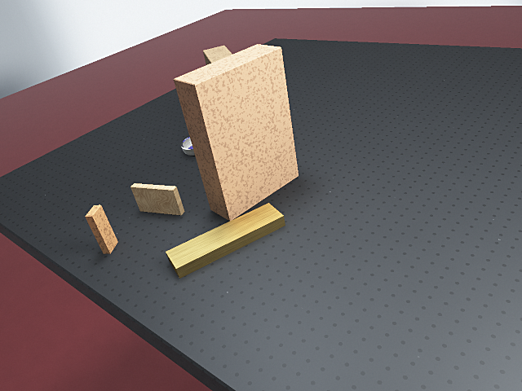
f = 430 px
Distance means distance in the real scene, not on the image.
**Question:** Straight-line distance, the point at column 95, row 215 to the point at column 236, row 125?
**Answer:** 7 inches.

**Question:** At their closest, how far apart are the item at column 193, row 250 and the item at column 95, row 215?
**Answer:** 3 inches.

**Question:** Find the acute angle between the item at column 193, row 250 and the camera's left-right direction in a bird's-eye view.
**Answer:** 30 degrees.

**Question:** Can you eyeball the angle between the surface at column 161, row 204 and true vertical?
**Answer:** 0 degrees.

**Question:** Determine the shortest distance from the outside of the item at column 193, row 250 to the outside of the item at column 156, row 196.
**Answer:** 3 inches.

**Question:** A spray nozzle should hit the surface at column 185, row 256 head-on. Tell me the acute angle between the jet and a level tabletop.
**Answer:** 90 degrees.

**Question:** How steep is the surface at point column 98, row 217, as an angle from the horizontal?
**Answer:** 89 degrees.

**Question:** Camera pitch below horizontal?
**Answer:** 34 degrees.

